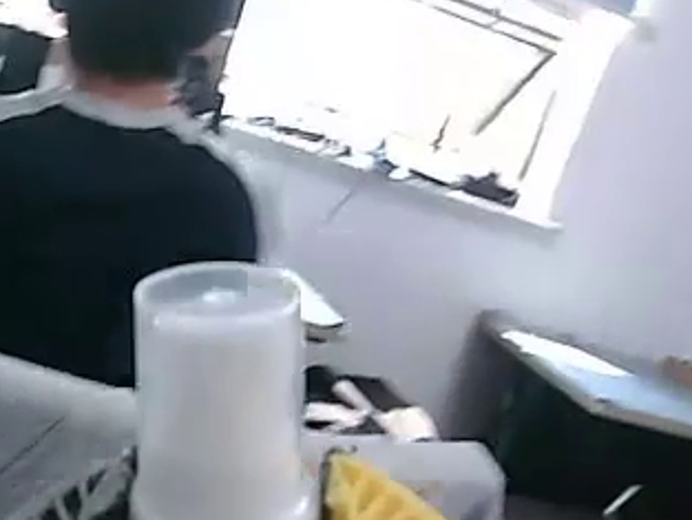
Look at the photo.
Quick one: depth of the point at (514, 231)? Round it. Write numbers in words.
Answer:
eight feet
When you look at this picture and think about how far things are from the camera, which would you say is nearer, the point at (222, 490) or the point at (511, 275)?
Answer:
the point at (222, 490)
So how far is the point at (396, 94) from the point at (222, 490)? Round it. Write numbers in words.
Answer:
eight feet
